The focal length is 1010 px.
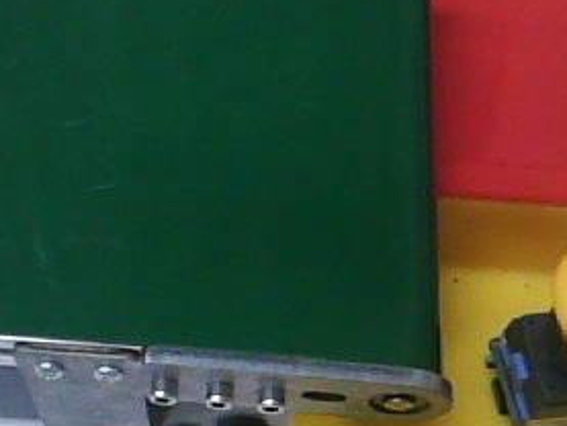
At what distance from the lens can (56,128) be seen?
0.948ft

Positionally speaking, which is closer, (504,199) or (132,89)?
(132,89)

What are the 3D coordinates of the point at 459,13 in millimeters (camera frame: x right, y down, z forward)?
(69, -79, 409)

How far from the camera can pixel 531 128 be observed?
15.10 inches

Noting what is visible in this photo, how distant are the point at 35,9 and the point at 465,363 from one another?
0.18m

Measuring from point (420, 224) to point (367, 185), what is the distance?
0.061ft

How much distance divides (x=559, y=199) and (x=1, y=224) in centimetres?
17.8

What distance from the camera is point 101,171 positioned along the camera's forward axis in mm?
283

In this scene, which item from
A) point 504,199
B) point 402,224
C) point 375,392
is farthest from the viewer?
point 504,199

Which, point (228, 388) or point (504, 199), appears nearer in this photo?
point (228, 388)

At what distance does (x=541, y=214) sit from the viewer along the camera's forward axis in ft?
1.11

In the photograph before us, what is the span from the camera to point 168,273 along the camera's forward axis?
0.27 metres

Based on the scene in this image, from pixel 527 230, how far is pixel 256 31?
11.3 centimetres

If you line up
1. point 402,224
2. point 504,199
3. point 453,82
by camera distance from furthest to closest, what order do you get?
1. point 453,82
2. point 504,199
3. point 402,224

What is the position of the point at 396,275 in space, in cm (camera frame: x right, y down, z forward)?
(3.0, 1.7, 27.4)

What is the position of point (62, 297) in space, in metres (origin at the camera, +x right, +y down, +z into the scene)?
(-0.059, 0.023, 0.263)

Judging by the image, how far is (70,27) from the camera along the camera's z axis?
30.7 cm

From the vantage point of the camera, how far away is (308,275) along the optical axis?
0.893ft

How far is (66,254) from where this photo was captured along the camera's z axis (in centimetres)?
26.9

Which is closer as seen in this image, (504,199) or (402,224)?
(402,224)

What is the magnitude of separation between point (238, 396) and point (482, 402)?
100 mm

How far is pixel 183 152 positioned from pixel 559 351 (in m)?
0.12

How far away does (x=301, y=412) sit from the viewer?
0.952ft
